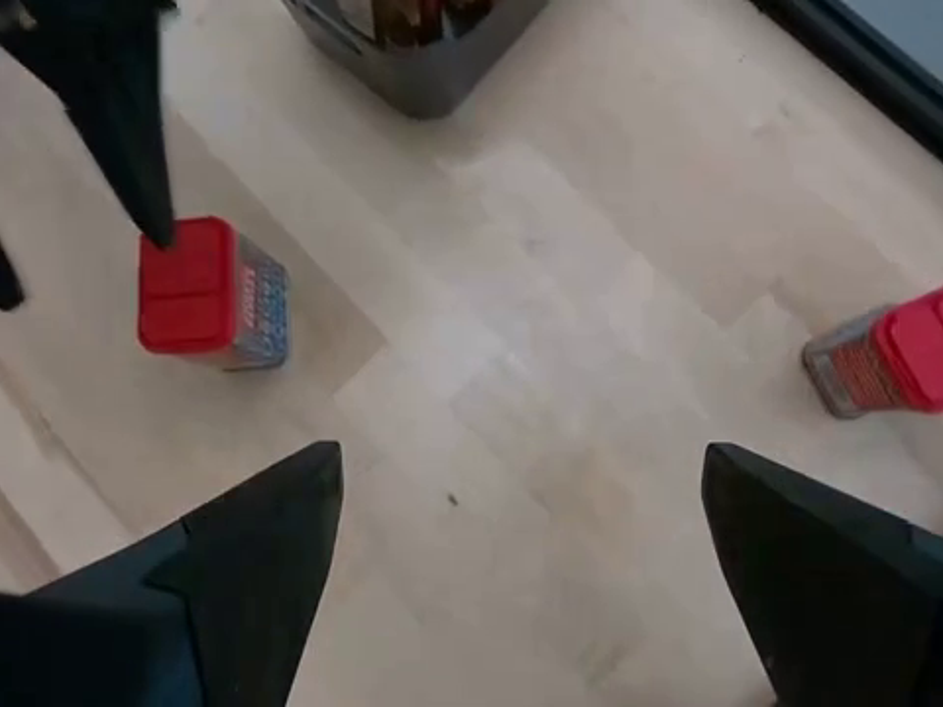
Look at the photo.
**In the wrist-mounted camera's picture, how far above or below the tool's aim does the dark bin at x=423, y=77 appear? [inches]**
That's 3 inches up, gripper frame.

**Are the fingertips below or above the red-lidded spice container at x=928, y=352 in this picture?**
In the picture, the fingertips are below the red-lidded spice container at x=928, y=352.

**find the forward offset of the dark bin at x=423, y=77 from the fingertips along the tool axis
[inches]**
Roughly 11 inches ahead of the tips.

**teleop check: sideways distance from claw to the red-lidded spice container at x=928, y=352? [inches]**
7 inches right or so.

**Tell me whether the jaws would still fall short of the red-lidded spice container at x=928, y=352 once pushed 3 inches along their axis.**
yes

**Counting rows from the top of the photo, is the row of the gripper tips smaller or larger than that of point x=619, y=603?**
The row number is smaller for the gripper tips.

